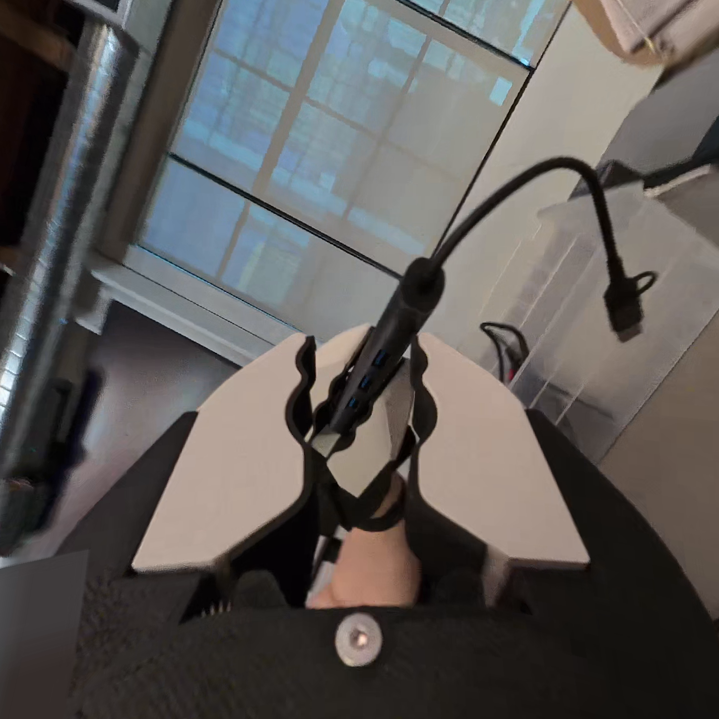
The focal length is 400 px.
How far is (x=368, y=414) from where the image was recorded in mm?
196

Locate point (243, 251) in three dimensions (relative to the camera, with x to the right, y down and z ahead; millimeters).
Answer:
(-871, -807, 3031)

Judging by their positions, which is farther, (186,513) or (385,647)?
(186,513)

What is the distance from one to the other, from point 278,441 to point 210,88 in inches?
135.95

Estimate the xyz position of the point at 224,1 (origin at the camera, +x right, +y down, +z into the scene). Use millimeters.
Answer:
(-888, -2357, 2673)

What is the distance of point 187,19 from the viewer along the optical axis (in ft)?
8.682

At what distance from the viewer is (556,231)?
45.0cm

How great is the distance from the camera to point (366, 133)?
277.6 centimetres

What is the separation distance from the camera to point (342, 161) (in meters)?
2.831

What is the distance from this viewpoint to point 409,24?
2609mm

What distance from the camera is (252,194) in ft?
9.628

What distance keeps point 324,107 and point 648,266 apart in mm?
3033

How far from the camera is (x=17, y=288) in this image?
239.9cm

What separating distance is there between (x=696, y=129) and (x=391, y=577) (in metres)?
0.568

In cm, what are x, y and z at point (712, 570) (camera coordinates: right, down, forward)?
(18.4, 11.0, 20.4)

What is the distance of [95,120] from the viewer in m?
2.177

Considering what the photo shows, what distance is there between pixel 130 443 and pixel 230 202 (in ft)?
6.461

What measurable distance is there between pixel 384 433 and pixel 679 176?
0.440 meters

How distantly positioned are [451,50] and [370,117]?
2.147 feet
